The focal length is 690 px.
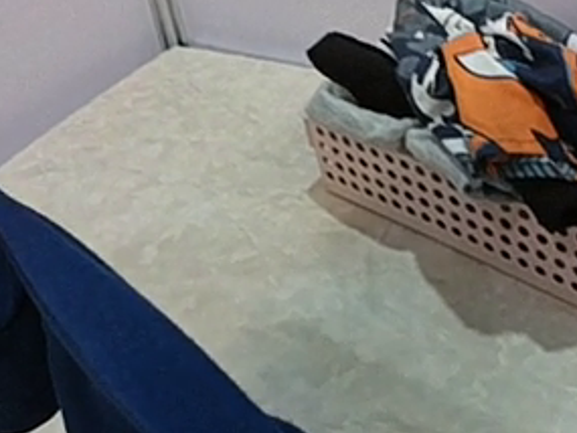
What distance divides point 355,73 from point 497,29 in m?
0.119

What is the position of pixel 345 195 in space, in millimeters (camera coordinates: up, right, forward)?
(18, 49, 598)

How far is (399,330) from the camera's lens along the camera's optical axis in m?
0.478

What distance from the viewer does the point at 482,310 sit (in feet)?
1.566

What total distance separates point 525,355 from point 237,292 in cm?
22.6

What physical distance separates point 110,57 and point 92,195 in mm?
318

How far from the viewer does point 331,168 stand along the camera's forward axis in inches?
23.23

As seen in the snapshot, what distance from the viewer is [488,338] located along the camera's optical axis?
0.456m

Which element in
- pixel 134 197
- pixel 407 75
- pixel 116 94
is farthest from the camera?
pixel 116 94

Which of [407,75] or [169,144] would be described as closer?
[407,75]

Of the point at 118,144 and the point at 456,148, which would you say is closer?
the point at 456,148

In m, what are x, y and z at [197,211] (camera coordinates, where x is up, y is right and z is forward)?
(0.005, -0.084, 0.635)

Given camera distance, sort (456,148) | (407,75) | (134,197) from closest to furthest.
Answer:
(456,148) < (407,75) < (134,197)

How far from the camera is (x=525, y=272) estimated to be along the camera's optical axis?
47.6 centimetres

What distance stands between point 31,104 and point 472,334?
0.648 meters

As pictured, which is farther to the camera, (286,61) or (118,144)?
(286,61)

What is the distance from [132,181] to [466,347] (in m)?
0.395

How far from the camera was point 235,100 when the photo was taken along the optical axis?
79.4 cm

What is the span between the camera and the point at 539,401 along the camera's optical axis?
1.337 ft

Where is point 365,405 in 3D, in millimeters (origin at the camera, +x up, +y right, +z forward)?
(-122, 49, 434)

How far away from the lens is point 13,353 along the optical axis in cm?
31.4

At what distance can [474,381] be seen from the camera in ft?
1.411

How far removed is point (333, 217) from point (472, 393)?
216 mm
